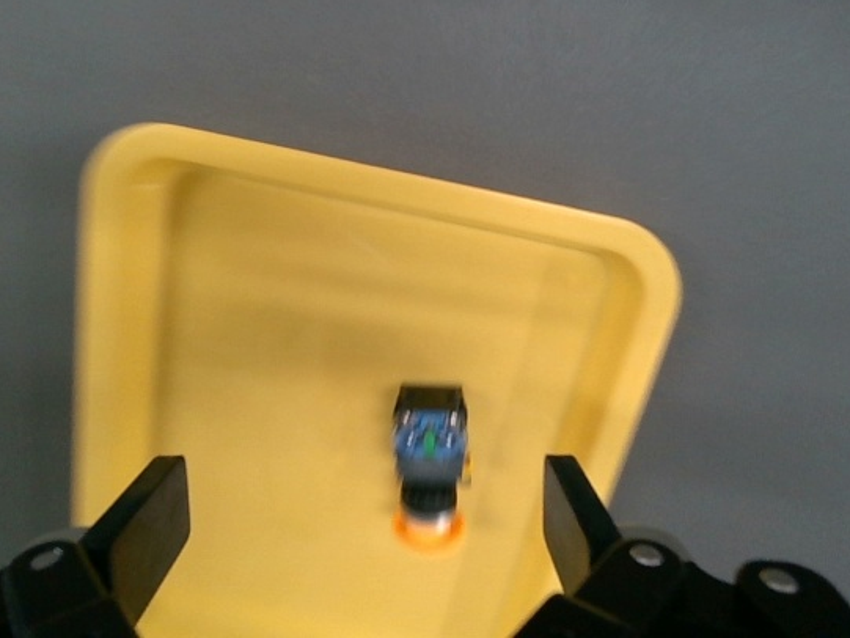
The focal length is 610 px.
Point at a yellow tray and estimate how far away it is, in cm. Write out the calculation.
Location: (269, 285)
Edges: (78, 364), (616, 475)
Span in pixels = √((616 - 78)² + (475 - 364)²) = 549 px
Physical span ≈ 26.6 cm
Depth = focal length × physical span / span in pixels = 610 × 26.6 / 549 = 29.6 cm
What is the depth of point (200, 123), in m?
0.286
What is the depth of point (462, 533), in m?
0.317
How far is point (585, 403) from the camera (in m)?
0.304
